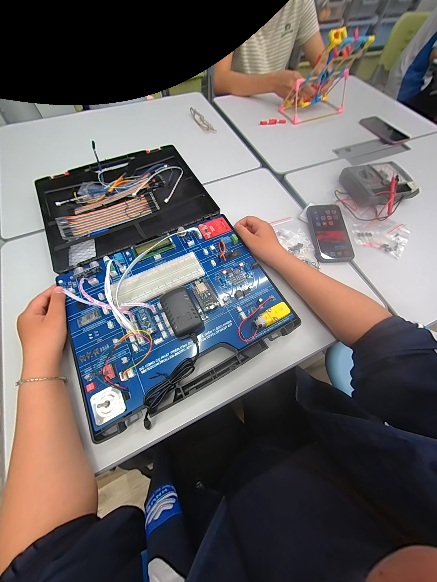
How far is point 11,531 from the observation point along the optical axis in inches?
8.03

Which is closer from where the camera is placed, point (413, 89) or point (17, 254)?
point (17, 254)

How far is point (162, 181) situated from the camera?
506 mm

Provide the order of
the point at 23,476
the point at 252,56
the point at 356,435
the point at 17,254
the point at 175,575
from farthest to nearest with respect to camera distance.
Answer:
the point at 252,56
the point at 17,254
the point at 23,476
the point at 356,435
the point at 175,575

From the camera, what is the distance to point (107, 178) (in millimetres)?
476

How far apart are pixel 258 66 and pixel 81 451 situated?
1.311m

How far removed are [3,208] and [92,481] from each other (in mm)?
592

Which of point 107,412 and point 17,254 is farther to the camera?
point 17,254

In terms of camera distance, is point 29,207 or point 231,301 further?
point 29,207

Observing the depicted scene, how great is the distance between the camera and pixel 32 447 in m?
0.238

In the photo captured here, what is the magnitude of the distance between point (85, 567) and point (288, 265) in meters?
0.431

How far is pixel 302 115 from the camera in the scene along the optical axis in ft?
2.373

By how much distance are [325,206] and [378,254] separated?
0.540ft

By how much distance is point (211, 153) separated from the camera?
0.640 meters

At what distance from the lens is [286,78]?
0.619m

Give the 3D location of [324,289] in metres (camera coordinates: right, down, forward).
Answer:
(0.186, -0.003, 0.336)

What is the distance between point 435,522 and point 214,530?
0.164 meters

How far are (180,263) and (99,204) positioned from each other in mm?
259

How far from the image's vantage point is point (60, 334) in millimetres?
306

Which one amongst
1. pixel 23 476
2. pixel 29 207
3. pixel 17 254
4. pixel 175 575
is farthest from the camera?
pixel 29 207

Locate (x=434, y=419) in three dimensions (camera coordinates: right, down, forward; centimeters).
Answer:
(20.6, 12.3, 18.2)

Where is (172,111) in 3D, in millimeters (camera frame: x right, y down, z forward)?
(-152, -598, 640)

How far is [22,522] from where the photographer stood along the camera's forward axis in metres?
0.206
